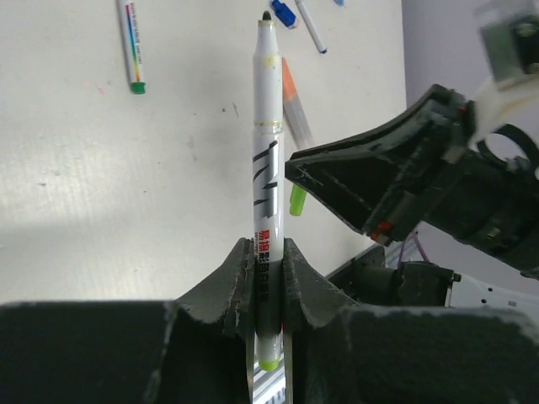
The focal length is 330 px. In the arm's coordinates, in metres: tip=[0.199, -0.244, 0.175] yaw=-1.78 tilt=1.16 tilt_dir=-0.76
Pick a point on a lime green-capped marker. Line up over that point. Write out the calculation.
Lime green-capped marker: at (298, 194)
Spot straight below the gripper: (114, 230)
Error right in the picture ≈ 0.114 m
Error up in the picture ≈ 0.029 m
Picture right, in the arm's axes = (cos(yaw), sin(yaw)) = (cos(-1.78), sin(-1.78)) = (-0.208, -0.978)
Picture up, in the arm's axes = (-sin(yaw), cos(yaw)) = (0.978, -0.208)
Move = error right · picture right + error up · picture up = 0.114 · (-0.208, -0.978) + 0.029 · (0.978, -0.208) = (0.005, -0.118) m
Goal = tip + move = (0.199, -0.244) + (0.005, -0.118) = (0.204, -0.362) m
Distance to move = √(0.005² + (-0.118)²) = 0.118 m
Lined up before moving (within 0.02 m)? 0.118 ≥ 0.02, so no
